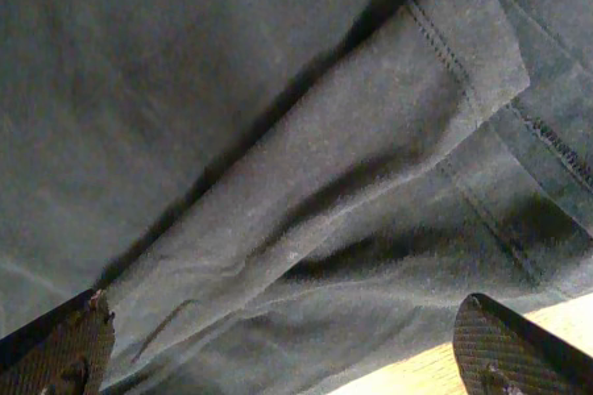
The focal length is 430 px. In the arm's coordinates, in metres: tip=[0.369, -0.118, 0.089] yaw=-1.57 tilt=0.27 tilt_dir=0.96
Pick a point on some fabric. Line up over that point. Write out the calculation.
Fabric: at (294, 127)
Where the gripper would land: (331, 185)
Error right in the image ≈ -0.016 m
Error up in the image ≈ 0.024 m
Image right, in the arm's axes = (cos(yaw), sin(yaw)) = (cos(-1.57), sin(-1.57)) = (0.001, -1.000)
Image up, in the arm's axes = (-sin(yaw), cos(yaw)) = (1.000, 0.001)
Move = error right × image right + error up × image up = -0.016 × (0.001, -1.000) + 0.024 × (1.000, 0.001) = (0.024, 0.016) m
Goal = tip + move = (0.369, -0.118) + (0.024, 0.016) = (0.393, -0.102) m
Length of the move = √(0.024² + 0.016²) = 0.029 m
Lined up before moving (within 0.02 m)? 0.029 ≥ 0.02, so no
